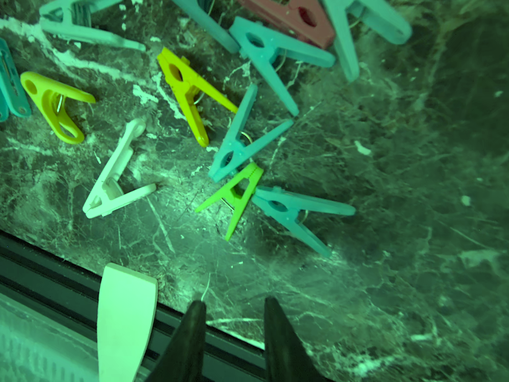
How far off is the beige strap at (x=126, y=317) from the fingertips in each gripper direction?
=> 8.8 centimetres left, 7.8 centimetres down and 5.0 centimetres forward
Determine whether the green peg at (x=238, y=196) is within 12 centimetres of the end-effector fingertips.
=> yes
